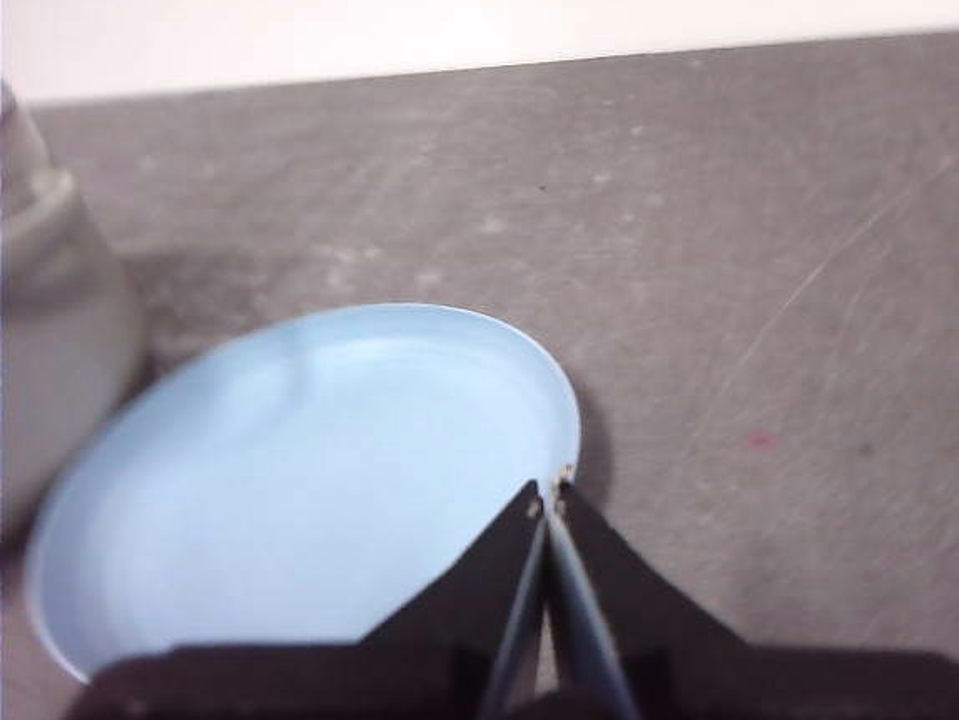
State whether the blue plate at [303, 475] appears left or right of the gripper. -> left
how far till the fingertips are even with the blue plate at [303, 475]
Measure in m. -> 0.155 m
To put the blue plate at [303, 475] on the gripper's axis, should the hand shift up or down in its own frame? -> down
